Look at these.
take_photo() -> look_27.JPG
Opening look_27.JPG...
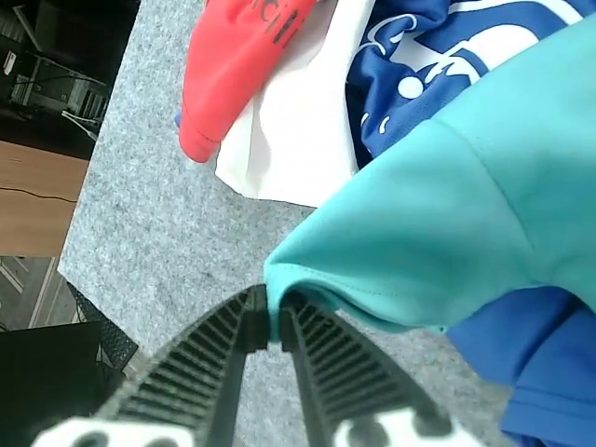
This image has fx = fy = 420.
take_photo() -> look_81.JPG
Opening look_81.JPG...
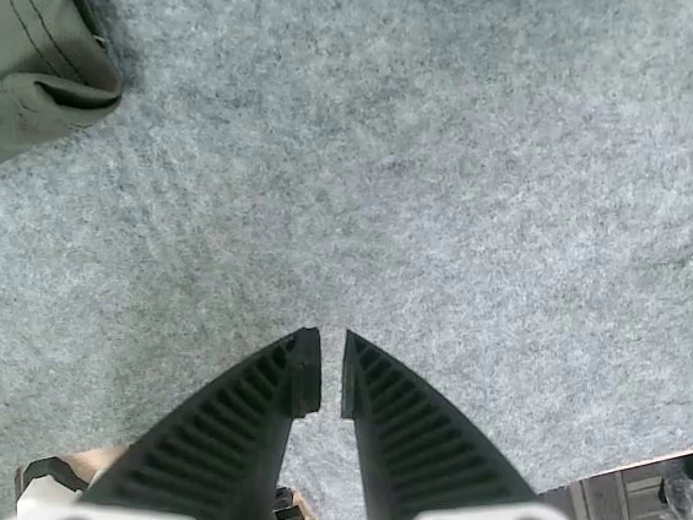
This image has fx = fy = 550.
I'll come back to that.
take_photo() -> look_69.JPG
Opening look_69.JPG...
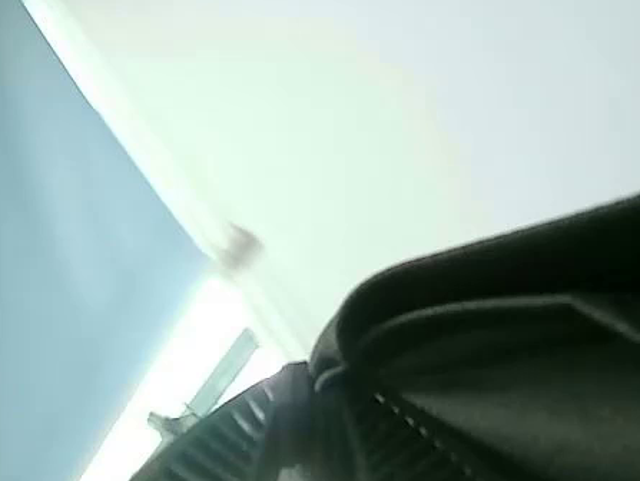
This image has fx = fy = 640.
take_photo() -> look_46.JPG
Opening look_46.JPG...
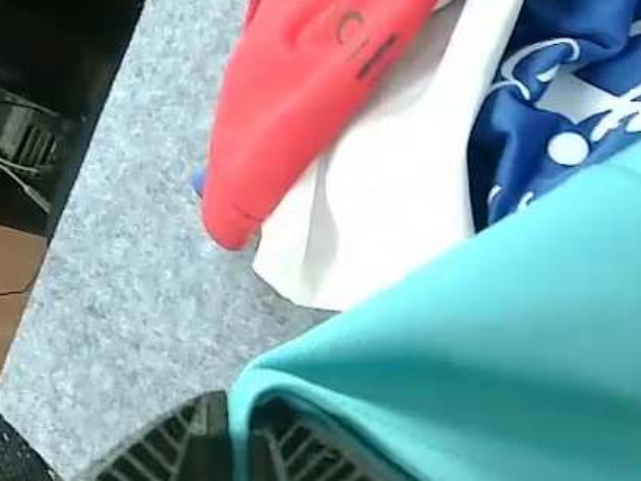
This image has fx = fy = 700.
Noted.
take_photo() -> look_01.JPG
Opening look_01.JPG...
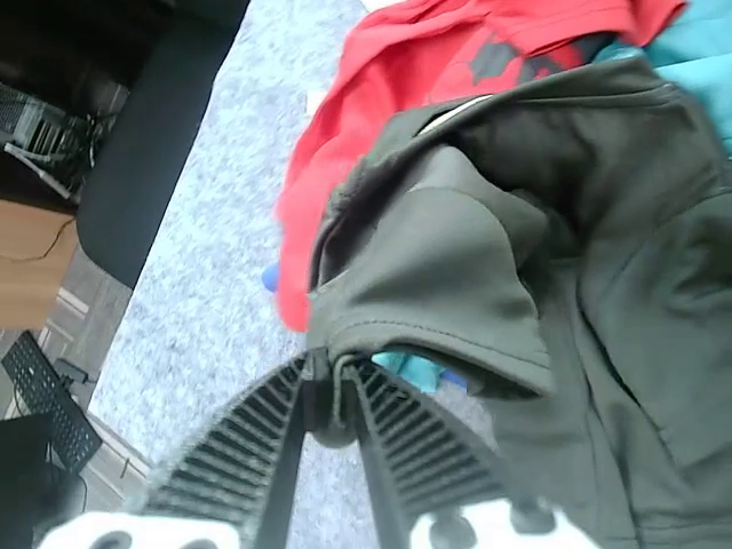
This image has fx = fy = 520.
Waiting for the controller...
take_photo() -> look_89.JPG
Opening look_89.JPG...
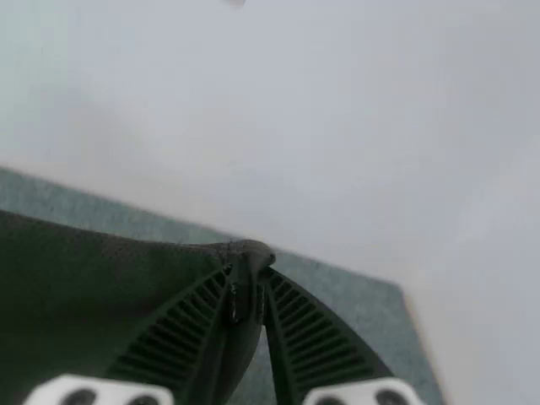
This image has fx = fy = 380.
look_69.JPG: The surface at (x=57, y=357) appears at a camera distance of 102cm.
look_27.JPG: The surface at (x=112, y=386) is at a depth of 132cm.
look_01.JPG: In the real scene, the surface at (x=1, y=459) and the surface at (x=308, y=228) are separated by 144cm, point to point.
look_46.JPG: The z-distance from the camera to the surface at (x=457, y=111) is 21cm.
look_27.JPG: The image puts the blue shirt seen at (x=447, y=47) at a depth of 21cm.
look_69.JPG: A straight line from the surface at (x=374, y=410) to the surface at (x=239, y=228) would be 64cm long.
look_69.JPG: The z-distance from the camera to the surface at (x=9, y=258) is 110cm.
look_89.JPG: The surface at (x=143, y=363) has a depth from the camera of 8cm.
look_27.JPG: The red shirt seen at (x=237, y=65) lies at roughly 21cm from the camera.
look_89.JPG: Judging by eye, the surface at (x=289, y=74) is 47cm from the camera.
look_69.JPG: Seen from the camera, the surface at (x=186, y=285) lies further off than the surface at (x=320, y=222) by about 18cm.
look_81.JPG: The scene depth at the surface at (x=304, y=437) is 26cm.
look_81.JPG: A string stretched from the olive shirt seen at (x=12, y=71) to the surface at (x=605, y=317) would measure 25cm.
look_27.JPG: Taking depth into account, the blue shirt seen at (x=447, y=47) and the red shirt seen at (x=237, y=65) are 10cm apart.
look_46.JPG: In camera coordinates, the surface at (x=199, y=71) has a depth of 35cm.
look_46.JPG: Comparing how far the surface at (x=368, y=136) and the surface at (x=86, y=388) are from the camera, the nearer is the surface at (x=368, y=136).
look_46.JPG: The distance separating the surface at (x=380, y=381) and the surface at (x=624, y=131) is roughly 13cm.
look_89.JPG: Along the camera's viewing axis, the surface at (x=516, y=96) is 49cm out.
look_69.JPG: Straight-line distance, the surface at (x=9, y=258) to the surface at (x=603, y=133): 95cm.
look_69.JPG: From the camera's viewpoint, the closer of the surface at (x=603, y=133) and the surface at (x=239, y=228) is the surface at (x=603, y=133).
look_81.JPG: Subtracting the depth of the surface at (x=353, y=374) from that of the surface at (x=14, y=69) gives 7cm.
